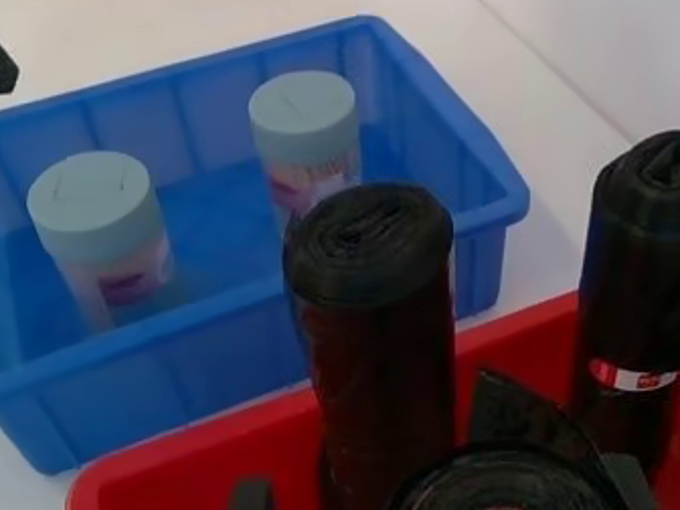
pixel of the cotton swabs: [96, 219]
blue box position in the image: [209, 367]
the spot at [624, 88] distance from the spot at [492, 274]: 0.158 m
